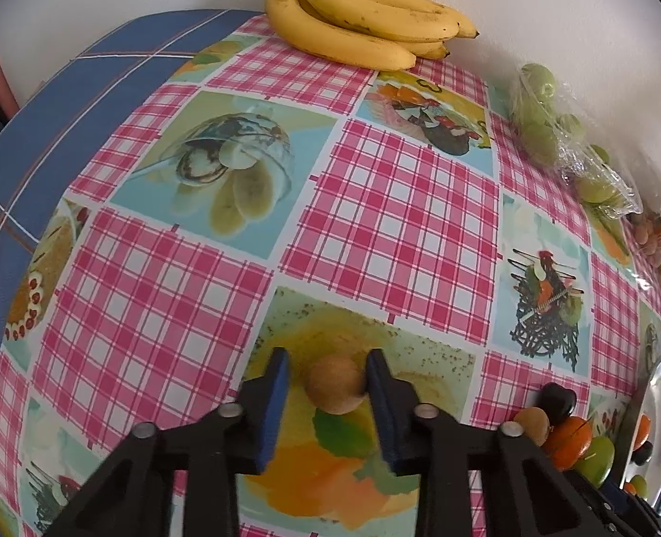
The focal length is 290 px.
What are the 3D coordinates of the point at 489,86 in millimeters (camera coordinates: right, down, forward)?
(200, -230, 271)

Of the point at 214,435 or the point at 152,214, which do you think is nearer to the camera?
the point at 214,435

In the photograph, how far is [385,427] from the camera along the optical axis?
2.85 inches

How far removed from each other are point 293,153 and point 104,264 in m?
0.133

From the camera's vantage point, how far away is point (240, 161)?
164mm

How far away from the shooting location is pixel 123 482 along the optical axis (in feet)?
0.130

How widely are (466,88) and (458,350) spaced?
0.281m

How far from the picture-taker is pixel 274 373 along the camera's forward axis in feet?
0.300

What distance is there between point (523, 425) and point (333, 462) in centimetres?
10.4

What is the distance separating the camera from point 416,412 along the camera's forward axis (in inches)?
2.73

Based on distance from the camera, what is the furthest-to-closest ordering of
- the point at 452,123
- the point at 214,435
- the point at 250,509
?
the point at 452,123
the point at 250,509
the point at 214,435

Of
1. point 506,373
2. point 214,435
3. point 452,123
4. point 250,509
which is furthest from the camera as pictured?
point 452,123

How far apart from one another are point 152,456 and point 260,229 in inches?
4.73

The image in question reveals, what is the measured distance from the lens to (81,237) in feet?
0.428

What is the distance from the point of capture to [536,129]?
0.188 metres

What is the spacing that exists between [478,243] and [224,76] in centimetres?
23.8

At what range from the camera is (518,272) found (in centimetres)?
16.7

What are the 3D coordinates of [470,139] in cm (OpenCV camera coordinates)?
(11.8, -10.9, 20.7)

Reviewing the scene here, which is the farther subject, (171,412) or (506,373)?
(506,373)

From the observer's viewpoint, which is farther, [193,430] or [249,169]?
[249,169]

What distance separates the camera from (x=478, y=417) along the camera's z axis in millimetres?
129

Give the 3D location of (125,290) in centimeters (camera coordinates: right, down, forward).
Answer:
(-10.9, 1.1, 12.6)

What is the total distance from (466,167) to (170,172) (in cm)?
20.5
